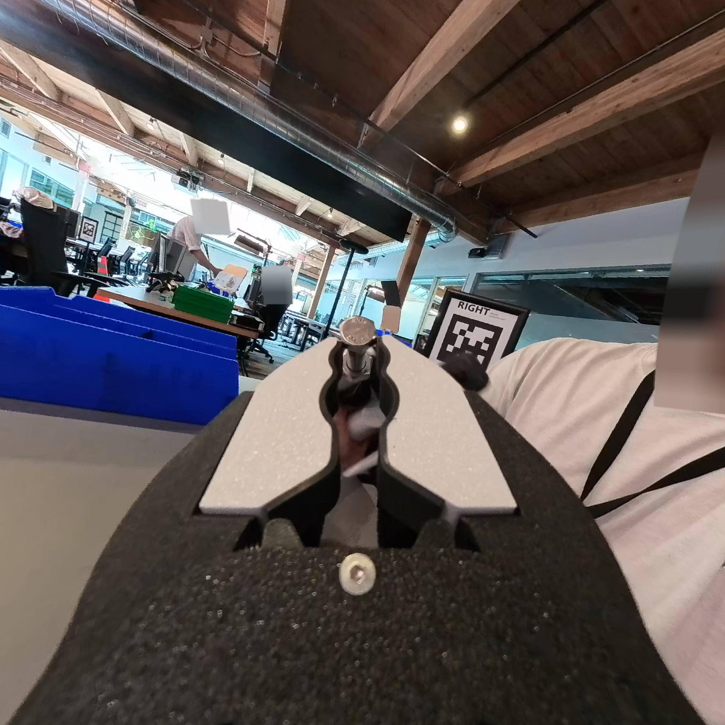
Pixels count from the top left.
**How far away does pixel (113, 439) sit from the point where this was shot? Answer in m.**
0.325 metres

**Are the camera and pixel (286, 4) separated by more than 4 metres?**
no

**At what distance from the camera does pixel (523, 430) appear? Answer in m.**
0.435 metres

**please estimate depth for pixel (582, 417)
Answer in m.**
0.385 metres

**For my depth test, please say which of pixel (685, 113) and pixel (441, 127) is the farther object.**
pixel (441, 127)

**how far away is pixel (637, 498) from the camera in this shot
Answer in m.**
0.324 metres

